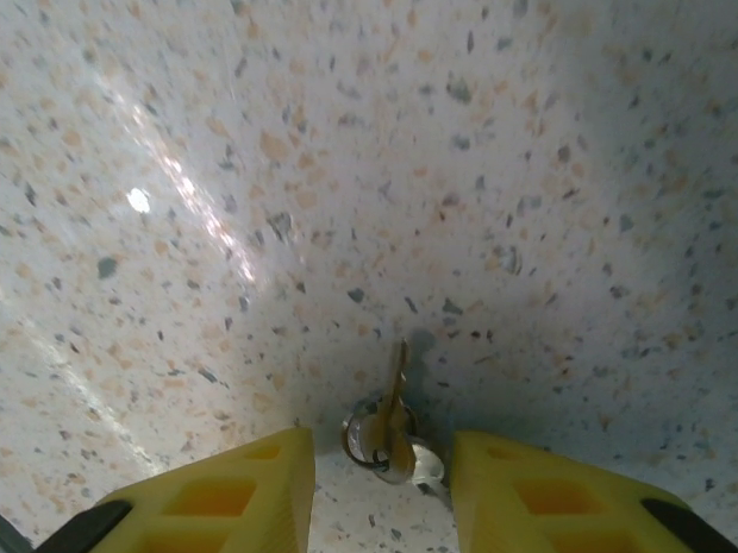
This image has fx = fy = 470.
The key located at (394, 404) is how far from the camera in centimetres? No need to be exact. Digits only. -> 9
Point (715, 217) is how far from the camera in centimetres? No need to be exact. Digits only. -> 8
The table located at (349, 167) is how far from the camera in centimetres? No need to be exact. Digits only. -> 8
Point (730, 149) is how far from the camera in centimetres? No need to be exact. Digits only. -> 8
